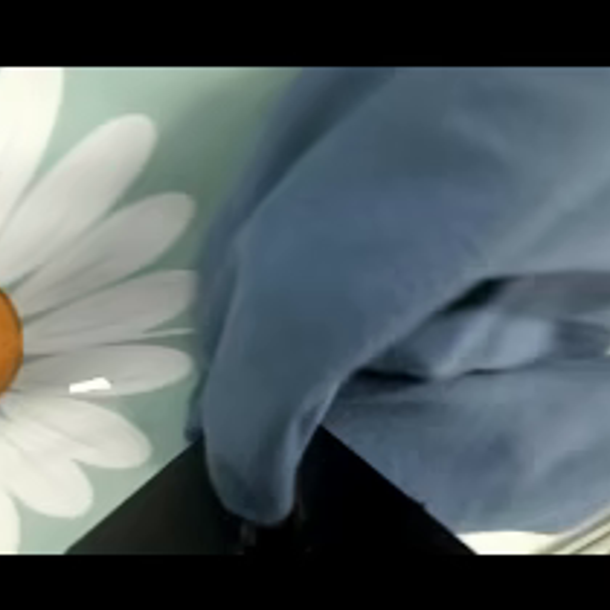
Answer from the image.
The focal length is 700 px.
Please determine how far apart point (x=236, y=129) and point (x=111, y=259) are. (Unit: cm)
3.7 centimetres
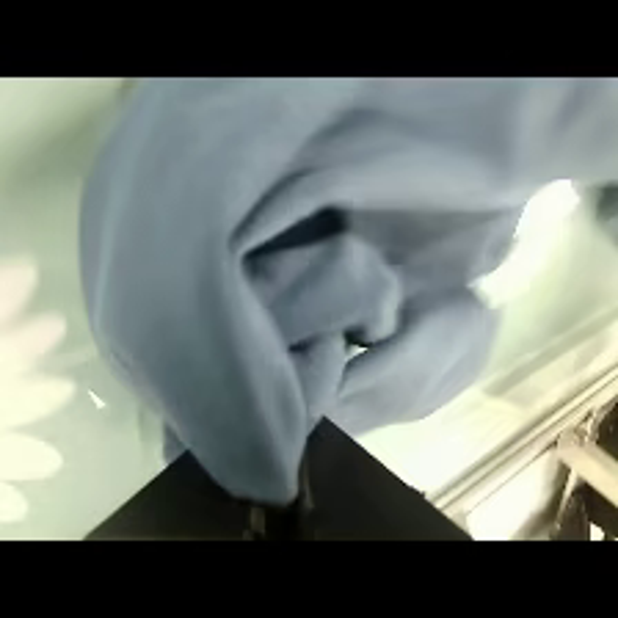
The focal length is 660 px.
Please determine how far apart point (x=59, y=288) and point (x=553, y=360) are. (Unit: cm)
39.0 centimetres
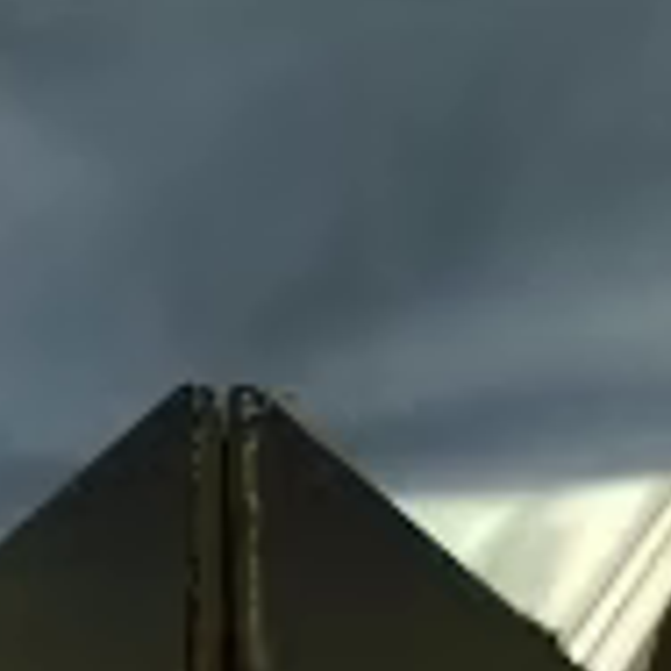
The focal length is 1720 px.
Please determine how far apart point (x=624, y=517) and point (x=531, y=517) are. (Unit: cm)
5.7 centimetres
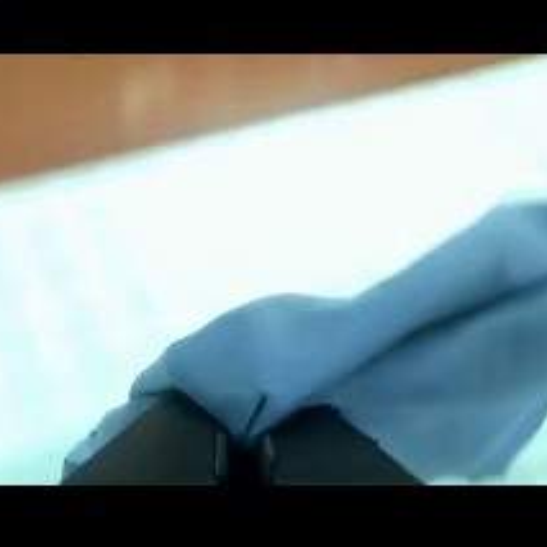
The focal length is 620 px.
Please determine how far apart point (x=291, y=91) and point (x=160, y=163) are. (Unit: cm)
26.1 centimetres
